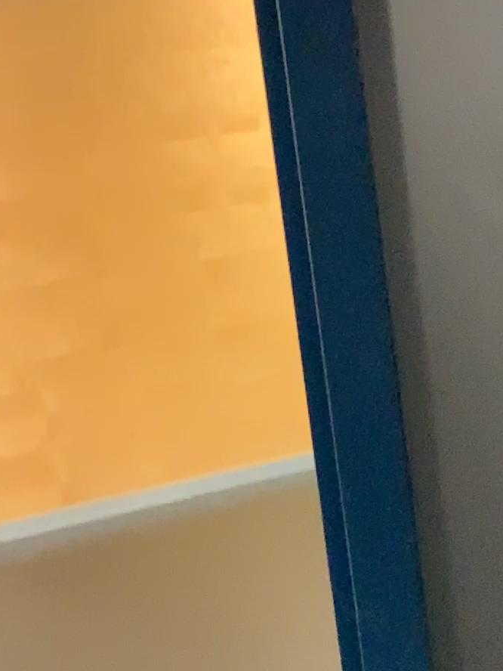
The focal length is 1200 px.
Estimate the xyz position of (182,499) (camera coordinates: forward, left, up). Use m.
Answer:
(4.92, 0.28, -0.66)

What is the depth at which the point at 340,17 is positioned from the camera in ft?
7.97

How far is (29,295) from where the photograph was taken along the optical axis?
4.78 meters

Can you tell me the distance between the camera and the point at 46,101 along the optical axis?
186 inches

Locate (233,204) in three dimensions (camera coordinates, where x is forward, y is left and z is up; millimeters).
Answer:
(4996, 72, 543)

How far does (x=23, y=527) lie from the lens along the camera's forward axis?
4782 mm

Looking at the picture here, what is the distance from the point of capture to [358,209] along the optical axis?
8.35 ft

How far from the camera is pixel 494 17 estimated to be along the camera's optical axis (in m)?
1.92

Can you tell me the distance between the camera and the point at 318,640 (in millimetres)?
3346

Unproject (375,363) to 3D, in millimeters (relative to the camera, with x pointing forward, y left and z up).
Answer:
(2581, -267, -59)

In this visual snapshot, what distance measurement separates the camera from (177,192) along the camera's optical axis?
492cm

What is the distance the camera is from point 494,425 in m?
2.16
